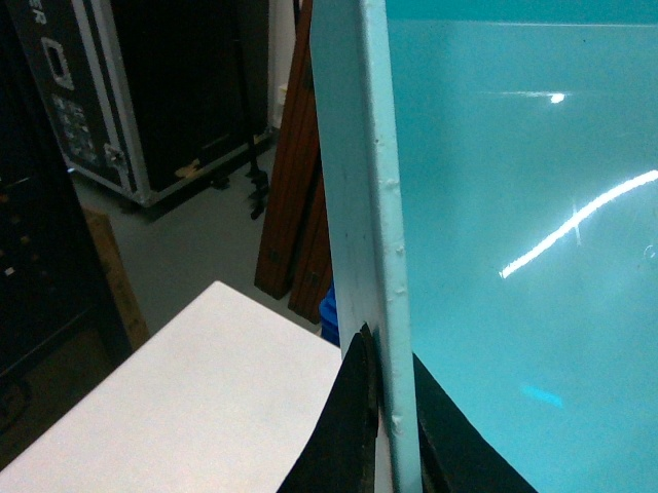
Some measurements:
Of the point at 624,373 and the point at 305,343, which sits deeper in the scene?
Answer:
the point at 305,343
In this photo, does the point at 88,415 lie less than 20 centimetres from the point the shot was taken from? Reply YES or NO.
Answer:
NO
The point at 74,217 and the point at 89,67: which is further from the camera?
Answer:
the point at 89,67
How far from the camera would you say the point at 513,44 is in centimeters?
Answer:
17.8 centimetres
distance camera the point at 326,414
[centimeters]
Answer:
7.1 centimetres
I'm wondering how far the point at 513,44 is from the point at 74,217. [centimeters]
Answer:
68.9 centimetres
